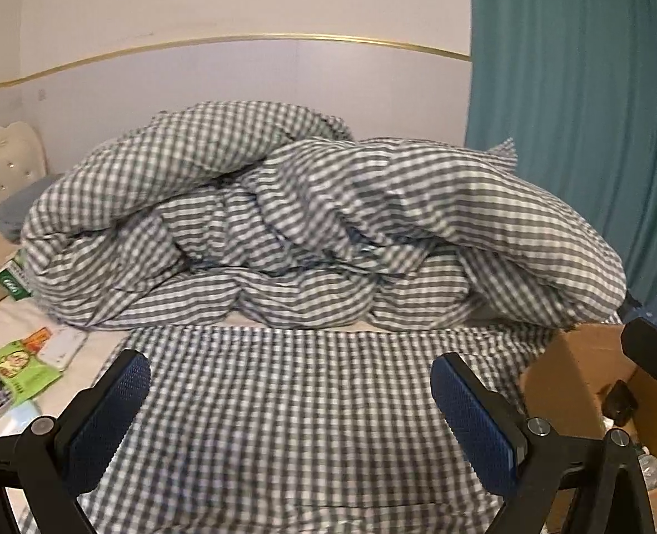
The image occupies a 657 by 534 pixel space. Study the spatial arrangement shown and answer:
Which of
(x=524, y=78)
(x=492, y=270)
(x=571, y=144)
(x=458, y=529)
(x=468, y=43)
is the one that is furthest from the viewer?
(x=571, y=144)

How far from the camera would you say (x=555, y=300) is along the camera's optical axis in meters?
0.464

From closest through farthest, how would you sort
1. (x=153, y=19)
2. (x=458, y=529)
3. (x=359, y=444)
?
(x=458, y=529) < (x=359, y=444) < (x=153, y=19)

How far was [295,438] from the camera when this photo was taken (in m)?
0.420

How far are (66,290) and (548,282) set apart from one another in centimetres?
75.0

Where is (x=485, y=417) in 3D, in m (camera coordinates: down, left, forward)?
(0.040, -0.043, 0.079)

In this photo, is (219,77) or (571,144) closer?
(219,77)

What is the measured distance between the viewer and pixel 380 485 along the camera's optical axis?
1.186 feet

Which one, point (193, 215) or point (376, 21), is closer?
point (193, 215)

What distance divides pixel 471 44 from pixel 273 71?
841 millimetres

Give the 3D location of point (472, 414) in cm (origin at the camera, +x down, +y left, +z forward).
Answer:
(4.2, -4.2, 8.6)

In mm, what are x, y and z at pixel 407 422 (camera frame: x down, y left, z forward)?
(223, -118, 452)

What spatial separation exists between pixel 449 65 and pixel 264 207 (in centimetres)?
113.1

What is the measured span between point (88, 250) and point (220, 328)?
0.270m

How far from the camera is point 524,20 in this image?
3.564 ft

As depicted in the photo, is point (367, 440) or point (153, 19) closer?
point (367, 440)

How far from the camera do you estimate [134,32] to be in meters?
0.986

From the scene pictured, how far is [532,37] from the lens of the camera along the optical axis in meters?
1.129

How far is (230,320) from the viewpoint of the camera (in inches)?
24.99

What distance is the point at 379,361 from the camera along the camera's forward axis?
21.81 inches

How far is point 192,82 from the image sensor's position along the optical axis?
44.71 inches

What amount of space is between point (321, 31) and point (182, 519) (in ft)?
4.720

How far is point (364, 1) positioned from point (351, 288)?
1.141m
